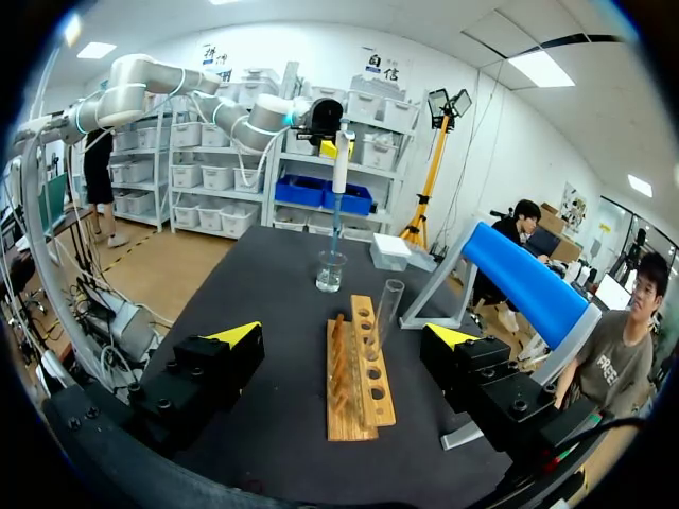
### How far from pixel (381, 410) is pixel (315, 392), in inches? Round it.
Approximately 5 in.

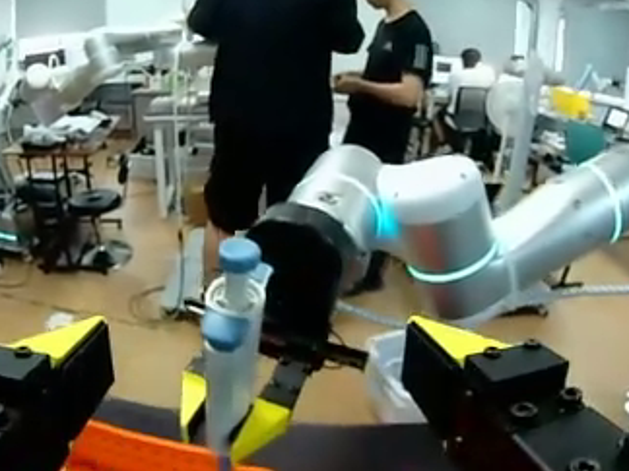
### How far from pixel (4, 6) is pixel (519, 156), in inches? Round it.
Approximately 256 in.

